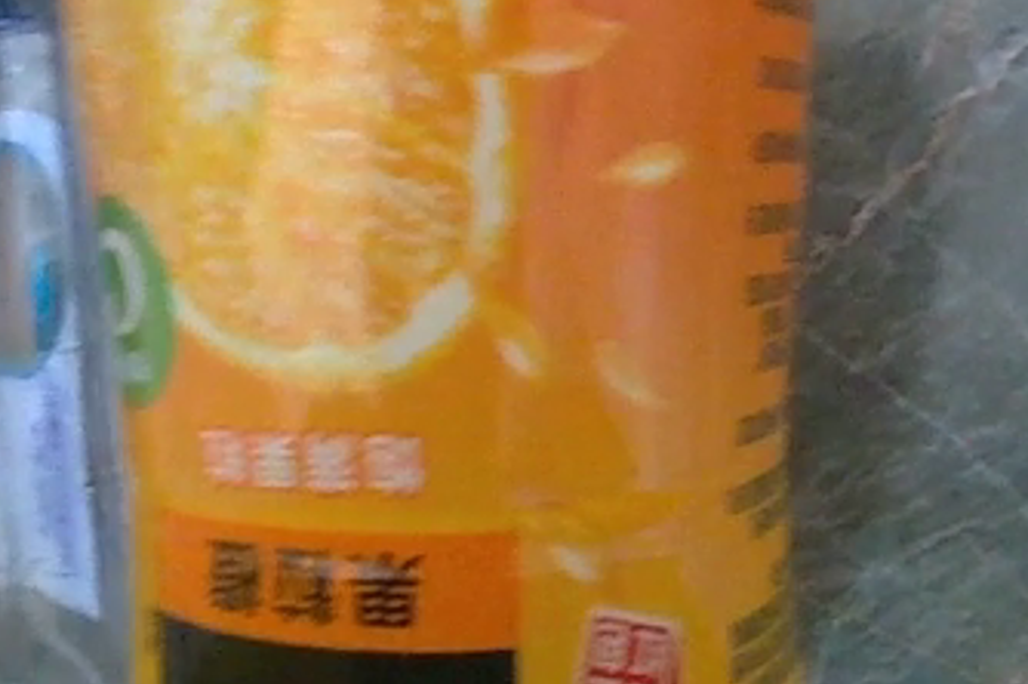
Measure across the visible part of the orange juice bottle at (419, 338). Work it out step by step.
True size ≈ 4.9 cm
Edges: (118, 338), (789, 338)
Size in the image = 789 - 118 = 671 px
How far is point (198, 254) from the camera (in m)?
0.079
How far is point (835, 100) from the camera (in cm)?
12.5
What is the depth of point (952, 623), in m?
0.130
